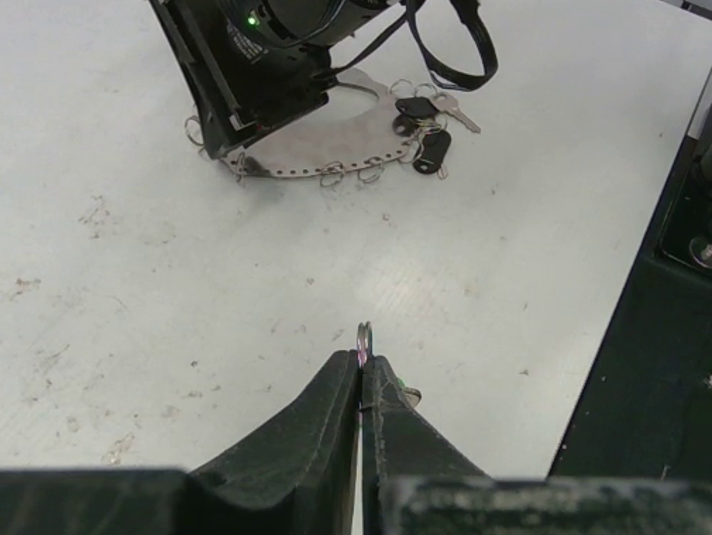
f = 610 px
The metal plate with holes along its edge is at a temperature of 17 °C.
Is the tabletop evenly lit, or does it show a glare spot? It shows a soft glare spot.
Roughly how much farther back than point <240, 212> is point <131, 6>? 11.9 centimeters
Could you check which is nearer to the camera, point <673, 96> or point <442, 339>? point <442, 339>
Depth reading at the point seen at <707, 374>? 39.8 centimeters
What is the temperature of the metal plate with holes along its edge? The metal plate is at 17 °C.
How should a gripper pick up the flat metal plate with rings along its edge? Grip it gently by a clear part of its edge, keeping the fingers away from the rings and keys.
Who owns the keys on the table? Can't tell from the photo.
